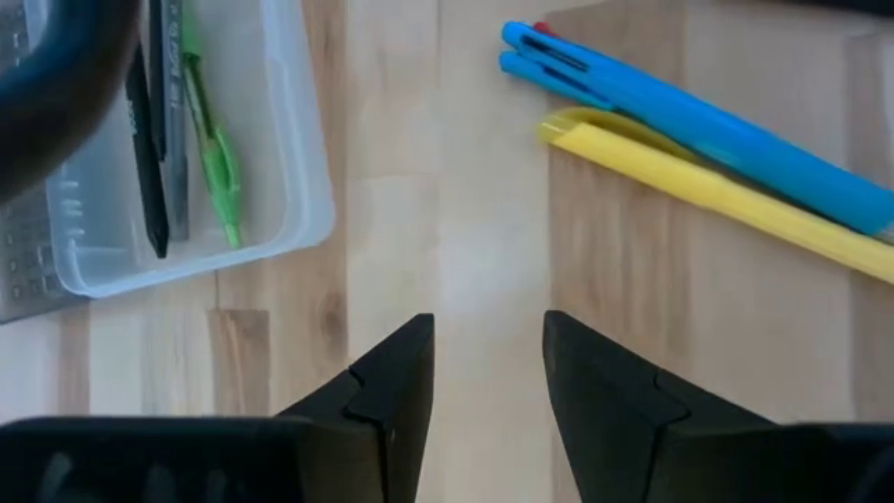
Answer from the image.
**Question:** how much sideways and how much vertical for the gripper to target the blue pen near (560,64)
[centimeters]
**Answer:** 2.8 right, then 6.4 up

**Question:** how much sideways and how much vertical for the gripper to target the green pen near (218,159)
[centimeters]
**Answer:** 11.8 left, then 2.6 up

**Question:** how much sideways and how much vertical for the gripper to target the yellow pen near (650,159)
[centimeters]
**Answer:** 5.5 right, then 3.5 up

**Question:** how much sideways and how much vertical for the gripper to target the grey pen near (172,67)
[centimeters]
**Answer:** 14.4 left, then 6.7 up

